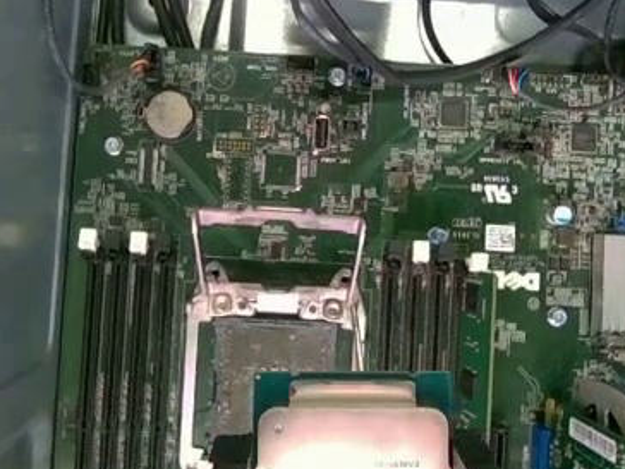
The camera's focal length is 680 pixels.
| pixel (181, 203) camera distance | 29.2 centimeters |
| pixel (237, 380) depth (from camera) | 29.1 centimeters |
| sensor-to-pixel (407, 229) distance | 29.5 centimeters |
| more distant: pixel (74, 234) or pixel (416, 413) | pixel (74, 234) |
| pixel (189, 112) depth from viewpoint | 28.7 centimeters |
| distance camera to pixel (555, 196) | 29.6 centimeters |
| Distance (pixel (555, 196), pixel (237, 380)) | 15.8 centimeters |
